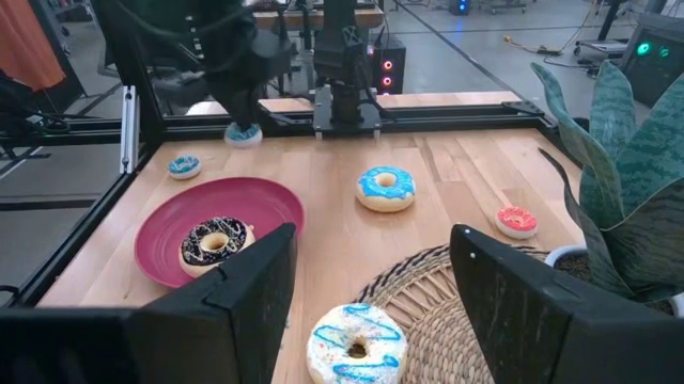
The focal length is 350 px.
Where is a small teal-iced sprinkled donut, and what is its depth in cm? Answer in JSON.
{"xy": [386, 186], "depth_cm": 48.8}
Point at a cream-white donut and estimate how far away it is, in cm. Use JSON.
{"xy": [357, 346], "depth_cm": 29.5}
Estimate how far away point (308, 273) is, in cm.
39.0
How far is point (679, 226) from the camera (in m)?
0.171
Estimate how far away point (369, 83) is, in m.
0.619
